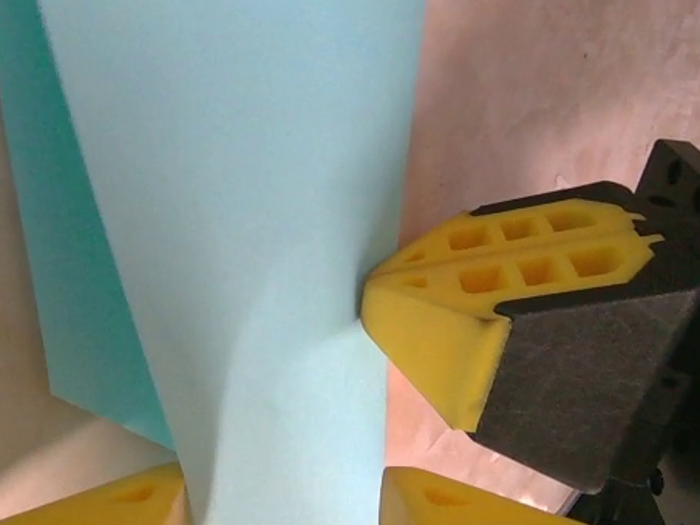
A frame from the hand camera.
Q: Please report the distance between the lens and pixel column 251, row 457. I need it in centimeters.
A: Approx. 13.6 centimeters
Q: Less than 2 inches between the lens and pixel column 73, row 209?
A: No
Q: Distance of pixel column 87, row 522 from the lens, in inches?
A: Approx. 2.7 inches
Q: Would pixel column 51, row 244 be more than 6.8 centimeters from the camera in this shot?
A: Yes
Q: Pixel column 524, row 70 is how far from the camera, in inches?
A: Approx. 7.9 inches
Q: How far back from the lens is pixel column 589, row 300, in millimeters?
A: Approx. 122 millimeters
